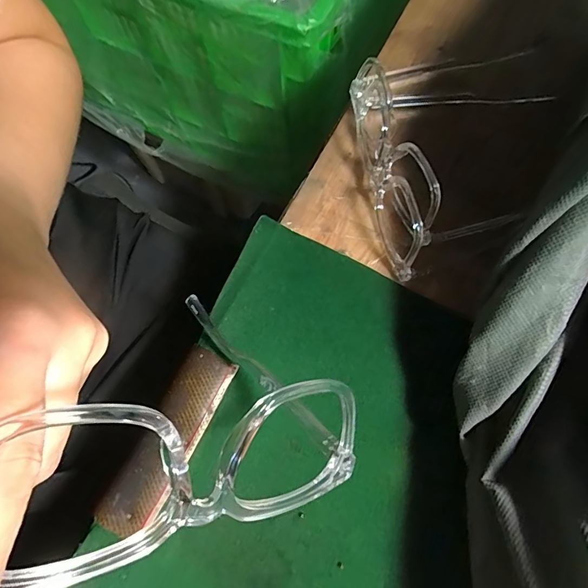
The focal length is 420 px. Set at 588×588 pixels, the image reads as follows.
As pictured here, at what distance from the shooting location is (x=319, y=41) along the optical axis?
0.467 meters

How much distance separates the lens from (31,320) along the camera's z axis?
0.117m

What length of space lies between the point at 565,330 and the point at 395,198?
0.497 ft

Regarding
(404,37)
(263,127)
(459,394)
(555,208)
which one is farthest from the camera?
(263,127)

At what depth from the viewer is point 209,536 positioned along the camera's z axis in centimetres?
25.2

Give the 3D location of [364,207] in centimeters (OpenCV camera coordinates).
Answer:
(5.3, -6.5, 31.6)

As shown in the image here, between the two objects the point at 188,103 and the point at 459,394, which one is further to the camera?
the point at 188,103

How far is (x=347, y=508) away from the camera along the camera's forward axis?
0.258 m

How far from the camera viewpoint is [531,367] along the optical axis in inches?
8.44

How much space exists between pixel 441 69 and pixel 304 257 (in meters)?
0.200

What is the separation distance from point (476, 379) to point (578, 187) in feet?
0.353

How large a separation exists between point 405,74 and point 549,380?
0.875ft

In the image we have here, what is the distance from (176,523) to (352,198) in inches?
9.93

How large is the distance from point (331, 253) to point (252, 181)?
1.614 ft

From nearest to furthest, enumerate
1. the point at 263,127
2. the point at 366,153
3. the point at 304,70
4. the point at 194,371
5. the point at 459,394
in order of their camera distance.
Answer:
the point at 459,394 → the point at 194,371 → the point at 366,153 → the point at 304,70 → the point at 263,127

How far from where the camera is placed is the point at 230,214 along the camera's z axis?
1.037 meters

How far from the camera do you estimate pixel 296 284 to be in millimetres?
299

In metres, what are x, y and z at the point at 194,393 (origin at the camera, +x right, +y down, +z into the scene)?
(-0.064, 0.064, 0.271)

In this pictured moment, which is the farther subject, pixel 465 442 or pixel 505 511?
pixel 465 442

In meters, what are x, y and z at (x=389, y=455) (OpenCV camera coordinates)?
(0.061, 0.103, 0.265)

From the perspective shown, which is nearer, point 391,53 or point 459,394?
point 459,394

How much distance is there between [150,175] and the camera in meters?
1.093

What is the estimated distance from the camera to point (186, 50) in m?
0.553
